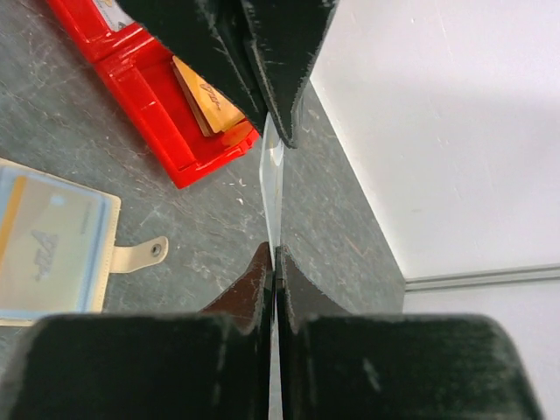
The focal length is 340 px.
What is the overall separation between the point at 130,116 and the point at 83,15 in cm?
7.8

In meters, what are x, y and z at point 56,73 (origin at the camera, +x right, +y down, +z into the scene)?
(-0.176, -0.109, 0.268)

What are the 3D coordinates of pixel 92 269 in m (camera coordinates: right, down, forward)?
(-0.137, 0.042, 0.250)

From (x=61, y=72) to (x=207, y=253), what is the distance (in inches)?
7.98

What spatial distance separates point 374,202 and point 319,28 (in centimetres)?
73.9

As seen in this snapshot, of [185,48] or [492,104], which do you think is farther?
[492,104]

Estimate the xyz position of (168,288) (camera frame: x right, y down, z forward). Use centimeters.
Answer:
(-9.9, 6.9, 30.9)

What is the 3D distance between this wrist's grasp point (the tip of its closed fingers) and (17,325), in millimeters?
182

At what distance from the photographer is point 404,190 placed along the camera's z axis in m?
0.748

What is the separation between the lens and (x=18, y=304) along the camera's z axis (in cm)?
21.0

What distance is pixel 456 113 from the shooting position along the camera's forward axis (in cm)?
62.1

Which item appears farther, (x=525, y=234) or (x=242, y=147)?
(x=525, y=234)

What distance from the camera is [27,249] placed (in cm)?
22.0

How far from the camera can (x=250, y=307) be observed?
3.22 inches

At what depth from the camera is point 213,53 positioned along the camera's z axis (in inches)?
3.55

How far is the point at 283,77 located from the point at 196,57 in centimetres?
2.4

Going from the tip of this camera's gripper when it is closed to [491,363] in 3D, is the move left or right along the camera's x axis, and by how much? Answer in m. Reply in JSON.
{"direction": "right", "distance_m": 0.022}

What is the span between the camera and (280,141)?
13.2 centimetres

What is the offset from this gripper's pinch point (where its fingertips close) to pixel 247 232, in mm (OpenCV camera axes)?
(-35, 8, 263)

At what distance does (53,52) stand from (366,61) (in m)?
0.512

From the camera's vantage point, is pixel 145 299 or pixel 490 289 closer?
pixel 145 299

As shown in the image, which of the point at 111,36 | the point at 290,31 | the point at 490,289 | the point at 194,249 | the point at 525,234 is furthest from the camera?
the point at 490,289

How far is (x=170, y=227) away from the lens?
325 millimetres

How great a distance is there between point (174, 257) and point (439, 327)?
0.311m

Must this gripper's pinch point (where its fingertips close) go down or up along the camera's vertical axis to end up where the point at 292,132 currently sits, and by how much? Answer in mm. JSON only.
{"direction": "up", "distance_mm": 46}

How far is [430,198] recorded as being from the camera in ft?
2.420

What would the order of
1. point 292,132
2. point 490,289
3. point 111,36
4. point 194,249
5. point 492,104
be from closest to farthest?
point 292,132 < point 111,36 < point 194,249 < point 492,104 < point 490,289
